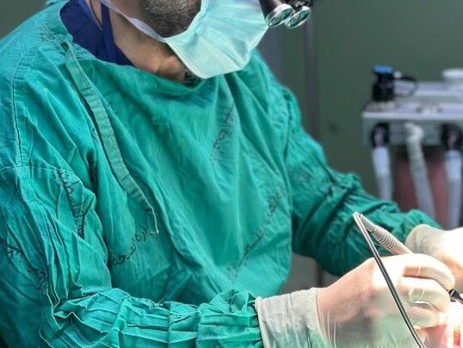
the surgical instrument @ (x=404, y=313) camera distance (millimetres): 1170
